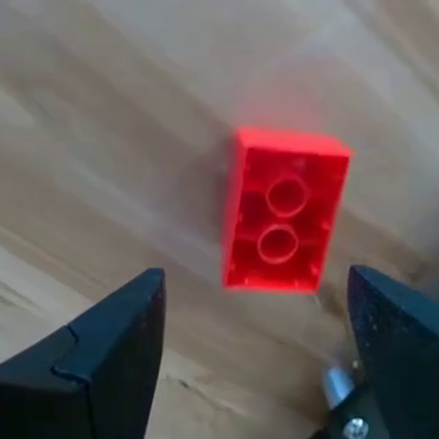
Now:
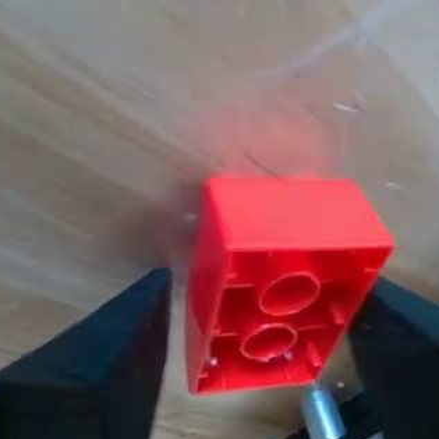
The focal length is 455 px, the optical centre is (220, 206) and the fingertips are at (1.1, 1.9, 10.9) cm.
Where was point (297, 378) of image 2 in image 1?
[303, 286]
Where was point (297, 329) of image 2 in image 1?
[297, 236]
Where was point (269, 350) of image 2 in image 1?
[279, 255]
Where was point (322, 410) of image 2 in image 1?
[337, 383]
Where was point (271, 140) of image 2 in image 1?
[276, 108]
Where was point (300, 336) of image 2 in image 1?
[300, 246]
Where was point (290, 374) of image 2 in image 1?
[297, 281]
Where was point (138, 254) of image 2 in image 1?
[190, 197]
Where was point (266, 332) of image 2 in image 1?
[275, 233]
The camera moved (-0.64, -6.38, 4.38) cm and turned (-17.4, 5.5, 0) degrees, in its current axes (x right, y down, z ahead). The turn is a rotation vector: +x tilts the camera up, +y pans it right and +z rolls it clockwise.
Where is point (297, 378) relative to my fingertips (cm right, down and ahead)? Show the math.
Match in image 1: (303, 286)
Lens distortion: small
Without the rotation = (303, 286) rotated by (17.4, -5.5, 0) degrees = (258, 146)
Shift in y = 146 - 378 = -232 px
Pixels from centre = 146 - 206 = -60 px
Depth = (focal length * move down - pixels from centre * move ahead) / shift = (455 * (-6.38) - (-60) * 4.38) / (-232) = (-2902.9 - (-262.8)) / (-232) = -2640.1 / (-232) = 11.4 cm
Right of the camera = (x - centre x) * depth / focal length = (297 - 220) * 11.4 / 455 = 1.9 cm
Down from the camera = (y - centre y) * depth / focal length = (378 - 206) * 11.4 / 455 = 4.3 cm
From the fingertips = (right, down, depth) - fingertips = (1.9, 4.3, 11.4) - (1.1, 1.9, 10.9) = (0.8, 2.4, 0.5) cm
Would closing now pinch that exact spot? no
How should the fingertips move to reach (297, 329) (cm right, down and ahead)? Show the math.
Match in image 1: (297, 236)
Lens distortion: small
Without the rotation = (297, 236) rotated by (17.4, -5.5, 0) degrees = (254, 96)
Shift in y = 96 - 329 = -233 px
Pixels from centre = 96 - 206 = -110 px
Depth = (focal length * move down - pixels from centre * move ahead) / shift = (455 * (-6.38) - (-110) * 4.38) / (-233) = (-2902.9 - (-481.8)) / (-233) = -2421.1 / (-233) = 10.4 cm
Right of the camera = (x - centre x) * depth / focal length = (297 - 220) * 10.4 / 455 = 1.8 cm
Down from the camera = (y - centre y) * depth / focal length = (329 - 206) * 10.4 / 455 = 2.8 cm
From the fingertips = (right, down, depth) - fingertips = (1.8, 2.8, 10.4) - (1.1, 1.9, 10.9) = (0.7, 0.9, -0.5) cm
Would closing now pinch that exact spot? yes
